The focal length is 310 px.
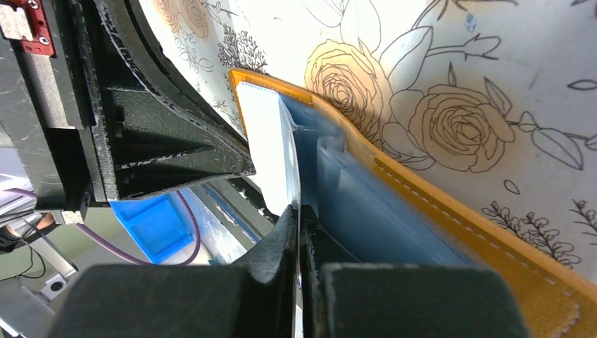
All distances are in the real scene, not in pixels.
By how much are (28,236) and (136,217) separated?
0.248 metres

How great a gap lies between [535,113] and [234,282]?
0.073m

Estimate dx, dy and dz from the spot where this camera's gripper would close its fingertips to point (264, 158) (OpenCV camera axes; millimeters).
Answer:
(-19, -26, 17)

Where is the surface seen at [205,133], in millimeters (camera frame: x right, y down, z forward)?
(-50, -20, 158)

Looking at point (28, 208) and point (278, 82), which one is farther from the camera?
point (28, 208)

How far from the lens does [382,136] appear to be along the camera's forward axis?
0.106 meters

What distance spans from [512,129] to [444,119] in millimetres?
17

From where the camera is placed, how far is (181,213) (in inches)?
28.08

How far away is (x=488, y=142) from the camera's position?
3.08 inches

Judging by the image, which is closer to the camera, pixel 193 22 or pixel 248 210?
pixel 193 22

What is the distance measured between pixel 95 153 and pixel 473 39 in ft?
0.474

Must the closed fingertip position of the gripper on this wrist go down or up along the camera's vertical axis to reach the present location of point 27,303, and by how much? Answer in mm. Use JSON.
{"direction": "down", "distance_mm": 277}

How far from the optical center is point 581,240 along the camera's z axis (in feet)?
0.241

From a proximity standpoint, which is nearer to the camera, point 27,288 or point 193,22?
point 193,22

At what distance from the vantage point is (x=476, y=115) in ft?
0.252

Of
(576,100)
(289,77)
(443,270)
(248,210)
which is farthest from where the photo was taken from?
(248,210)

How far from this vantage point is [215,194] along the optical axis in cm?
34.5

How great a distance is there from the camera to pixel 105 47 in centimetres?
11.2

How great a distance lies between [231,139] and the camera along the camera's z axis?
167 millimetres

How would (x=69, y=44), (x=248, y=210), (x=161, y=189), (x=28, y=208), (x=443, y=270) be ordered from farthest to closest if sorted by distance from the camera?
(x=28, y=208)
(x=248, y=210)
(x=161, y=189)
(x=69, y=44)
(x=443, y=270)

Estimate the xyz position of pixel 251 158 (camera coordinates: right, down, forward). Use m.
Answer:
(-0.029, -0.008, 0.177)

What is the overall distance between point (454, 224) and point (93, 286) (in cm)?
9.6

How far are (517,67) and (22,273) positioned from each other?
1.027 metres

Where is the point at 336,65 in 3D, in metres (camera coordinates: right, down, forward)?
(0.012, -0.037, 0.104)

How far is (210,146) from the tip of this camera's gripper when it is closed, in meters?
0.060

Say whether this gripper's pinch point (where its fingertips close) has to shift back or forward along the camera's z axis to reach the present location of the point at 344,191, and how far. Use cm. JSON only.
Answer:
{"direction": "back", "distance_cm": 4.1}

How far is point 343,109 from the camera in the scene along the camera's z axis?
113mm
